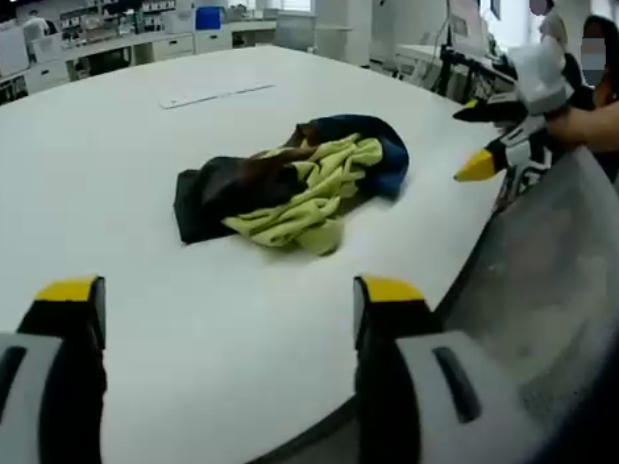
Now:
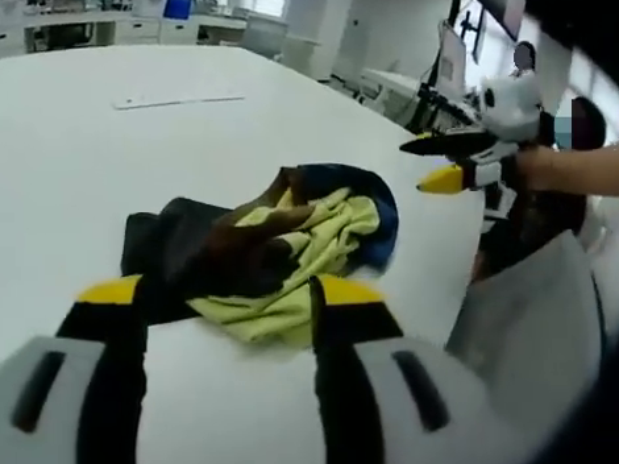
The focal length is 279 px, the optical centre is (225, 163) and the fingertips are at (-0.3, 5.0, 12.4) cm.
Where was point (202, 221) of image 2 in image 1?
[232, 166]
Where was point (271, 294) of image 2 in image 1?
[285, 204]
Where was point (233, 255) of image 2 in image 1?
[255, 182]
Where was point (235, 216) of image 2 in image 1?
[256, 156]
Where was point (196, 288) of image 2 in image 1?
[229, 211]
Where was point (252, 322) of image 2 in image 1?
[272, 228]
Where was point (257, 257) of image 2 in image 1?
[271, 178]
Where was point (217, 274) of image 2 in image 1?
[244, 199]
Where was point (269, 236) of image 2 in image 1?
[281, 164]
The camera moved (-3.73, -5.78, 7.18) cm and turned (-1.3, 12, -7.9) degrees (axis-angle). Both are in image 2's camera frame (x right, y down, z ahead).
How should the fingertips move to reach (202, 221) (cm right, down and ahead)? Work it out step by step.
Match in image 1: (232, 166)
Lens distortion: small
Without the rotation = (232, 166) rotated by (1.3, -12, 7.9) degrees = (173, 157)
Disparity in y = 157 - 221 = -64 px
Pixels from centre = 157 - 163 = -6 px
Depth = (focal length × move down - pixels from centre × move ahead) / disparity = (279 × (-5.78) - (-6) × 7.18) / (-64) = (-1612.62 - (-43.08)) / (-64) = -1569.54 / (-64) = 24.5 cm
Right of the camera = (x - centre x) × depth / focal length = (202 - 225) × 24.5 / 279 = -2.0 cm
Down from the camera = (y - centre y) × depth / focal length = (221 - 163) × 24.5 / 279 = 5.1 cm
From the fingertips = (right, down, depth) - fingertips = (-2.0, 5.1, 24.5) - (-0.3, 5.0, 12.4) = (-1.7, 0.1, 12.1) cm
Between the fingers? no
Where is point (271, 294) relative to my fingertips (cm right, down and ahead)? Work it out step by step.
Match in image 1: (285, 204)
Lens distortion: too large to triangulate
Estimated depth ≈ 18.3 cm
Right of the camera ≈ 3.3 cm
Down from the camera ≈ 9.4 cm
From the fingertips = (right, down, depth) - fingertips = (3.3, 9.4, 18.3) - (-0.3, 5.0, 12.4) = (3.6, 4.4, 5.9) cm
Between the fingers? no
